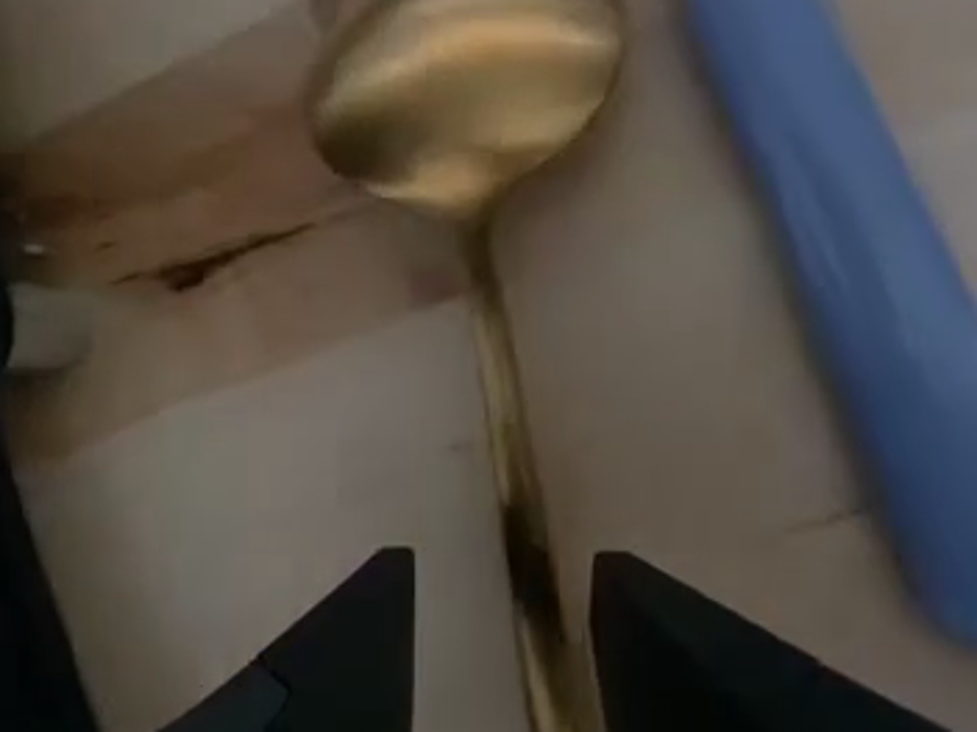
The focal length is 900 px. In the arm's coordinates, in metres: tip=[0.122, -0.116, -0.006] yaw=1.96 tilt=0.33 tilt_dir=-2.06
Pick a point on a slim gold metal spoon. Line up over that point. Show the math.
Slim gold metal spoon: at (469, 70)
Where the gripper would land: (528, 570)
Error right in the image ≈ -0.007 m
Error up in the image ≈ 0.065 m
Image right, in the arm's axes = (cos(yaw), sin(yaw)) = (cos(1.96), sin(1.96)) = (-0.379, 0.925)
Image up, in the arm's axes = (-sin(yaw), cos(yaw)) = (-0.925, -0.379)
Move = error right * image right + error up * image up = -0.007 * (-0.379, 0.925) + 0.065 * (-0.925, -0.379) = (-0.057, -0.031) m
Target = tip + move = (0.122, -0.116) + (-0.057, -0.031) = (0.065, -0.147) m
Distance to move = sqrt((-0.057)^2 + (-0.031)^2) = 0.065 m
Lined up already (within 0.02 m)? 0.065 >= 0.02, so no
